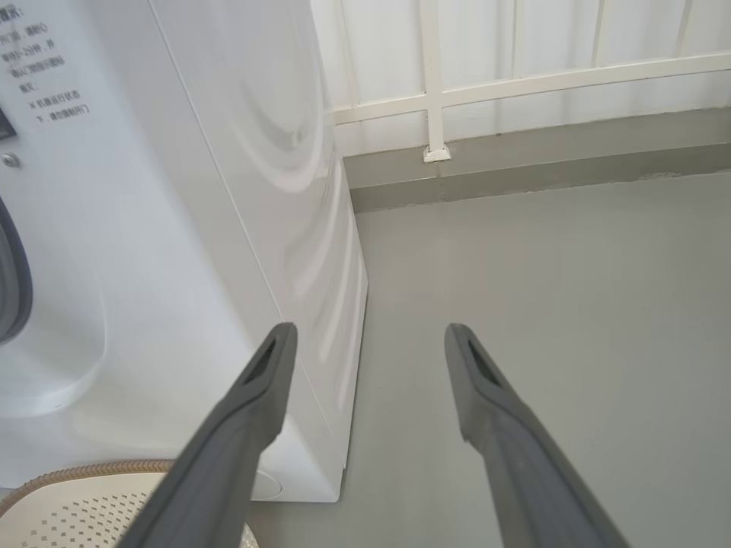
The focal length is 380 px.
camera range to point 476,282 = 76.5 cm.
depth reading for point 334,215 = 56.1 cm.
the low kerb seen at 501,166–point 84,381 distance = 101.5 cm.
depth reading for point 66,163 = 18.9 cm.
